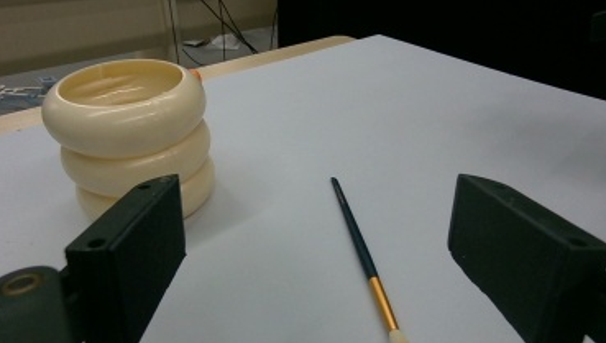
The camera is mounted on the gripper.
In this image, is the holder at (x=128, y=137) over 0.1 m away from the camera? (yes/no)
yes

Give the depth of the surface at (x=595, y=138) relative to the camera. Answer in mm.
403 mm, roughly.

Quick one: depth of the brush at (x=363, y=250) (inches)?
About 9.7 in.

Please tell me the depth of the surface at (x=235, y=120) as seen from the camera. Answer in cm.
About 39.5 cm.

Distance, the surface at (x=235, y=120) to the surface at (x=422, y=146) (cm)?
That's roughly 20.2 cm.

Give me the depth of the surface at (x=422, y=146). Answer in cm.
It's roughly 37.3 cm from the lens.

